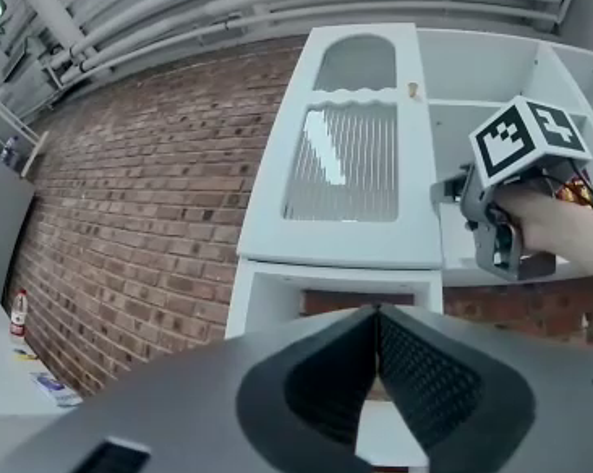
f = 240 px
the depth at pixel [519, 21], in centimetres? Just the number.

62.5

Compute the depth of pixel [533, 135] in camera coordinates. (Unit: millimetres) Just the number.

117

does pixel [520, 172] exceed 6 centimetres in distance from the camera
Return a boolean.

True

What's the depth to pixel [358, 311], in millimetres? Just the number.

107

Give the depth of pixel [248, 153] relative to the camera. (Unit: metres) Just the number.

0.886

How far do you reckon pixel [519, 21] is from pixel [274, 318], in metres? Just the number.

1.774

